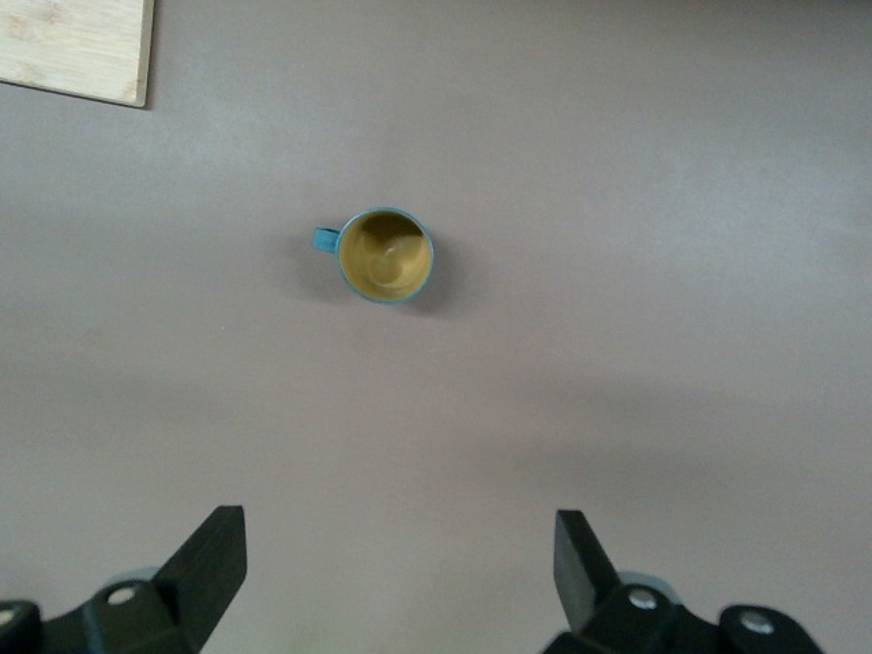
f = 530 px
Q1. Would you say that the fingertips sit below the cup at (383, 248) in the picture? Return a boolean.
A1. true

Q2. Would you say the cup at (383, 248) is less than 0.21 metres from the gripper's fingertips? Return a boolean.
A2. false

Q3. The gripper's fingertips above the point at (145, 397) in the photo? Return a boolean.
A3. false

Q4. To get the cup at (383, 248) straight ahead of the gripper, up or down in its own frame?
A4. up

